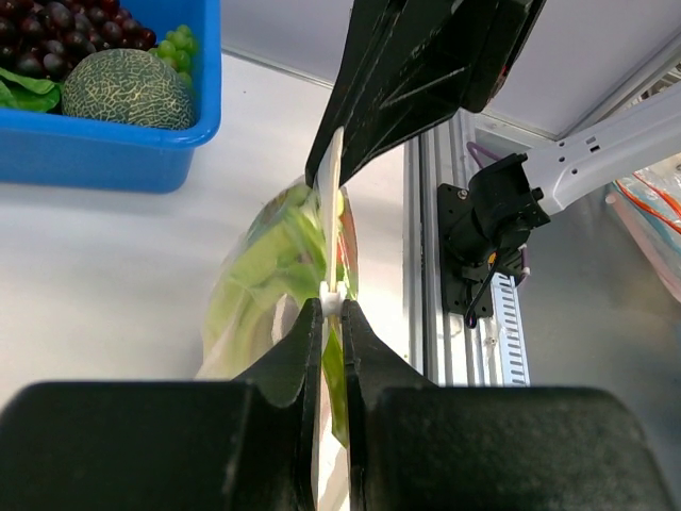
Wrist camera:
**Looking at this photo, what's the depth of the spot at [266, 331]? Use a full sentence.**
The spot at [266, 331] lies at roughly 7.6 inches from the camera.

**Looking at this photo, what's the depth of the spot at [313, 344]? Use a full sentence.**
The spot at [313, 344] lies at roughly 4.2 inches from the camera.

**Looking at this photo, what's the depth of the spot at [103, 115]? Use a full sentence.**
The spot at [103, 115] lies at roughly 14.2 inches from the camera.

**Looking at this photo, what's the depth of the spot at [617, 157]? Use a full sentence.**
The spot at [617, 157] lies at roughly 15.2 inches from the camera.

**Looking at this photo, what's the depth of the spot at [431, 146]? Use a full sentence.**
The spot at [431, 146] lies at roughly 25.5 inches from the camera.

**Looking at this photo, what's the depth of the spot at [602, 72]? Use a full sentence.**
The spot at [602, 72] lies at roughly 26.1 inches from the camera.

